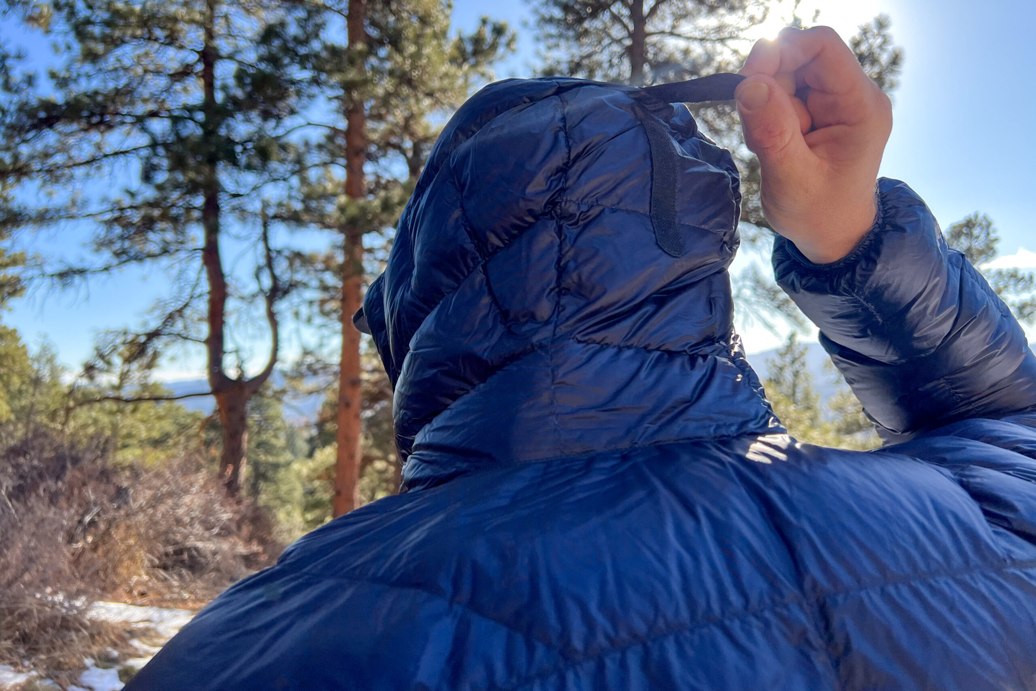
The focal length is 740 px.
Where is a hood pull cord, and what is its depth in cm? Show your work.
Pixel: (696, 89)
Opposite edges: (640, 92), (744, 80)
Size in the image = √((744 - 640)² + (92 - 80)²) = 105 px
True size ≈ 7.6 cm
Distance = focal length · true size / size in the image = 740 · 7.6 / 105 = 53.6 cm
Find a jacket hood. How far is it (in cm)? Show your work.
Pixel: (563, 283)
Opposite edges: (429, 485), (662, 103)
Size in the image = √((662 - 429)² + (485 - 103)²) = 447 px
True size ≈ 29.8 cm
Distance = focal length · true size / size in the image = 740 · 29.8 / 447 = 49.3 cm
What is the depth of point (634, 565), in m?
0.361
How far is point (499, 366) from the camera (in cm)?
48.5
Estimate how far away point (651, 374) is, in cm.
47.4
